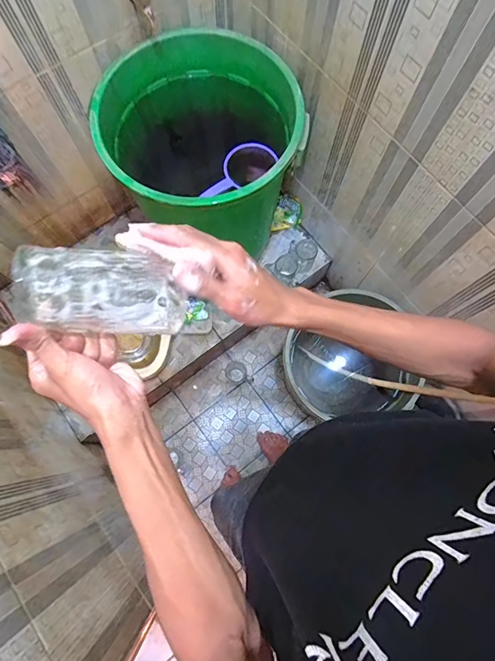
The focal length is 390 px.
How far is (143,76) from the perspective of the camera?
3.244 feet

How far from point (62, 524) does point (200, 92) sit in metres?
1.238

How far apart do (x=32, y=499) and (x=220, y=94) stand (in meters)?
1.230

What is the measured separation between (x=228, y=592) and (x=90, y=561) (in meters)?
0.643

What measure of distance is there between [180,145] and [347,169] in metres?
0.585

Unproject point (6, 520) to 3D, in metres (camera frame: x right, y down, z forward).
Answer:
(-0.442, 0.349, 0.709)

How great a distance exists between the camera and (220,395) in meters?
1.459

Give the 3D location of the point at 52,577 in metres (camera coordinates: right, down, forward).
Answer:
(-0.359, 0.455, 0.712)

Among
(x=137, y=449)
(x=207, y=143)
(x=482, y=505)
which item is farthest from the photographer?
(x=207, y=143)

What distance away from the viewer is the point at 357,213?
1.116 meters

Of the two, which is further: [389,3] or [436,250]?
[436,250]

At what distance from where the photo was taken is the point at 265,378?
1.466 metres

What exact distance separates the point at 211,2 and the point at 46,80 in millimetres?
465

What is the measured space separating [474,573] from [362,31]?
2.926 ft

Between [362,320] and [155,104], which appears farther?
[155,104]

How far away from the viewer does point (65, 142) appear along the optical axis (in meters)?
1.069

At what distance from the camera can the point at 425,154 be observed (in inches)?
32.00

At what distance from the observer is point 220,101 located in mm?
1240

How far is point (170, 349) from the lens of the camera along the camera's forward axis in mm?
1319

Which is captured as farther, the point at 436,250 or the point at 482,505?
the point at 436,250

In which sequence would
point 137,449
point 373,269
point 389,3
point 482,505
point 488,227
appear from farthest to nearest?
point 373,269, point 488,227, point 389,3, point 137,449, point 482,505

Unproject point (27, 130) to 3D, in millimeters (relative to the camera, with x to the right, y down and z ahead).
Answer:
(-554, -501, 970)

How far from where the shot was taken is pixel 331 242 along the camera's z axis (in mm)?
1338
